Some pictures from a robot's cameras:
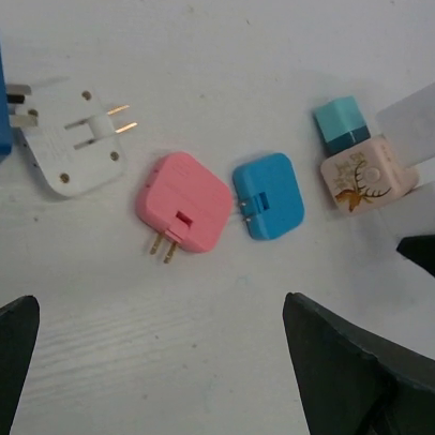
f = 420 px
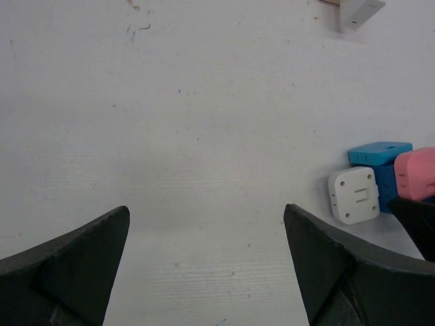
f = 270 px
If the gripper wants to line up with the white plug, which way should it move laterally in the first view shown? left
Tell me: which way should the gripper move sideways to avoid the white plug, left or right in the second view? left
